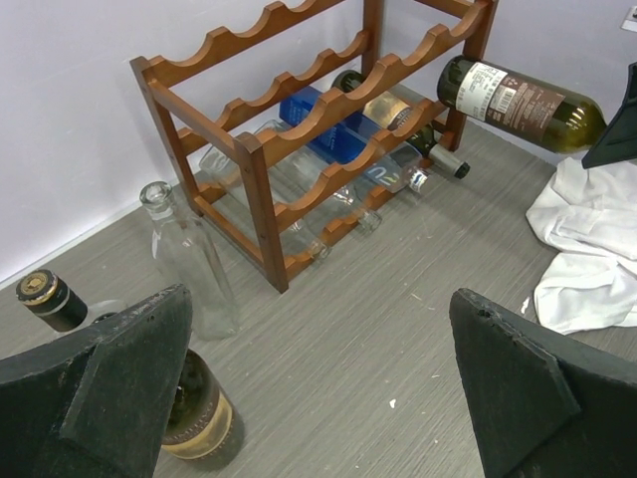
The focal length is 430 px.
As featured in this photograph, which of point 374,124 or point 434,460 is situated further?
point 374,124

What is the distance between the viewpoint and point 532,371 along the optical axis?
0.087m

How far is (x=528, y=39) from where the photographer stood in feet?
2.292

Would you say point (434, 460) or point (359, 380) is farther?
point (359, 380)

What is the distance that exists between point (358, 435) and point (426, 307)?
0.640 feet

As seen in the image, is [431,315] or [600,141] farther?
[431,315]

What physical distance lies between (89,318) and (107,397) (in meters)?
0.294

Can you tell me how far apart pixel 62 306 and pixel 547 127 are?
536 mm

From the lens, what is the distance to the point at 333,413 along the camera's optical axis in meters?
0.512

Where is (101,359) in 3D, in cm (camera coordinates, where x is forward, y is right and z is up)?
(9.0, -4.6, -2.5)

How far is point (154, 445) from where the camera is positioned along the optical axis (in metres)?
0.118

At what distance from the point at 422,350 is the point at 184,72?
1.538 ft

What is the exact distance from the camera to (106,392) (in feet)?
0.302

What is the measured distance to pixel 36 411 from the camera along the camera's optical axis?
0.070 metres

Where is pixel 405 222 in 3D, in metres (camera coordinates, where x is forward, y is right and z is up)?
(0.686, 0.140, 0.026)

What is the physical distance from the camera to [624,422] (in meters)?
0.060

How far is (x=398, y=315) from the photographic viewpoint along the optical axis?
0.587 m

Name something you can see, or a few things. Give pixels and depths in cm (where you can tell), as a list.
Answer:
- clear glass bottle (194, 259)
- gold band (215, 429)
- reddish-brown rack (303, 130): 45.7 cm
